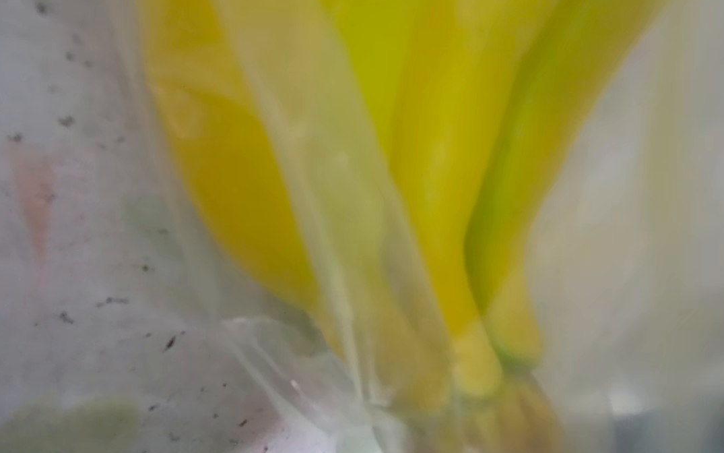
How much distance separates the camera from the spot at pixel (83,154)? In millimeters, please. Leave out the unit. 72
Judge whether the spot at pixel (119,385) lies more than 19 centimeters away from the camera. no
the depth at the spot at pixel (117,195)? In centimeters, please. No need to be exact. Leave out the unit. 8
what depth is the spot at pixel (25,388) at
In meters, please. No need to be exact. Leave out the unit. 0.07
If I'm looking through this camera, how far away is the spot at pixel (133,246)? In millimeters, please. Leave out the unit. 79
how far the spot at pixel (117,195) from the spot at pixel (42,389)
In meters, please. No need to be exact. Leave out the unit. 0.03
